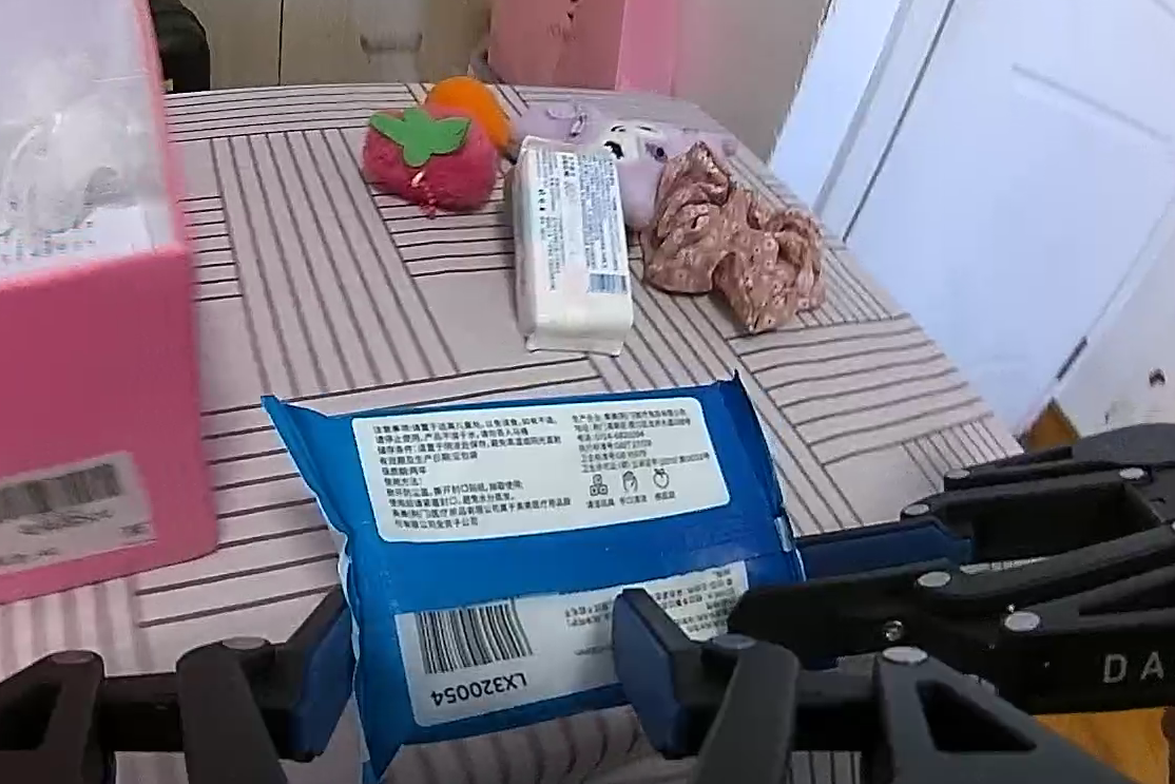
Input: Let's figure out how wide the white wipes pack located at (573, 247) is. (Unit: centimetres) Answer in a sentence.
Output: The breadth of the white wipes pack located at (573, 247) is about 4.7 cm.
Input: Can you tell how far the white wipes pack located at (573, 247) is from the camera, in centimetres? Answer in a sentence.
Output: The white wipes pack located at (573, 247) lies at roughly 30.7 cm from the camera.
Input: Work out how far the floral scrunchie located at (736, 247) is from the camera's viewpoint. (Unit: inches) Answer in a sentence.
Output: The distance between the lens and the floral scrunchie located at (736, 247) is 13.4 in.
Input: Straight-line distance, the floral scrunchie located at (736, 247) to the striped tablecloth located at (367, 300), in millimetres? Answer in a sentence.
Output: distance from the floral scrunchie located at (736, 247) to the striped tablecloth located at (367, 300) is roughly 168 mm
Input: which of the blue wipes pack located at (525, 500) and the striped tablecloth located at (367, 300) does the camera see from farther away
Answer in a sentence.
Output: Checking the blue wipes pack located at (525, 500) against the striped tablecloth located at (367, 300), the farther from the camera turns out to be the striped tablecloth.
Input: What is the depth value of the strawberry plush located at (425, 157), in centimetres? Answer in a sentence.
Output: In camera coordinates, the strawberry plush located at (425, 157) has a depth of 34.4 cm.
